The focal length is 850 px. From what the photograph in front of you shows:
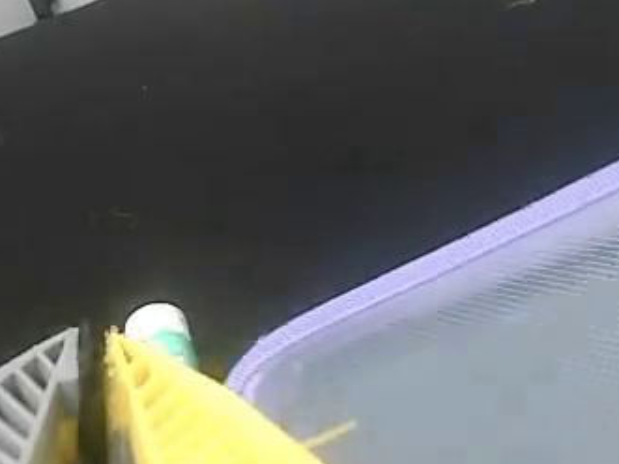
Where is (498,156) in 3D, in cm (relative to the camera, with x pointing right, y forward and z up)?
(7.1, 33.7, 2.9)

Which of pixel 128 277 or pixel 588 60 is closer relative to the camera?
pixel 128 277

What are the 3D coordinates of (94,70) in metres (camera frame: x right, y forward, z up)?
(-0.105, 0.406, 0.080)

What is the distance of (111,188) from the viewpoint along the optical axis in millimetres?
337

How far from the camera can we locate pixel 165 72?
40.0 centimetres

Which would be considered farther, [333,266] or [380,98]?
[380,98]

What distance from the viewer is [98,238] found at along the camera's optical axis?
315 millimetres

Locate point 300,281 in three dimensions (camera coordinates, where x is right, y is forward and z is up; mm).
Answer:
(-3, 294, -17)

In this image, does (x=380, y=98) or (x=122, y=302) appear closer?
(x=122, y=302)

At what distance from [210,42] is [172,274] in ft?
0.526

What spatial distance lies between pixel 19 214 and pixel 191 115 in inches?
3.52

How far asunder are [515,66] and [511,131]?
0.156 ft

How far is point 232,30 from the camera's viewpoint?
1.387ft

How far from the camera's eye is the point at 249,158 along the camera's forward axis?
0.347 meters

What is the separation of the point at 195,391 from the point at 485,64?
296mm

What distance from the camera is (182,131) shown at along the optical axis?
1.187 ft

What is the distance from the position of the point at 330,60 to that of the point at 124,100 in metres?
0.097

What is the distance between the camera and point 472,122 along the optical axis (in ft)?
1.164

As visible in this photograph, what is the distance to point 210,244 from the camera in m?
0.310

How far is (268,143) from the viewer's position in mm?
352

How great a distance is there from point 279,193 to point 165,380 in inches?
8.22
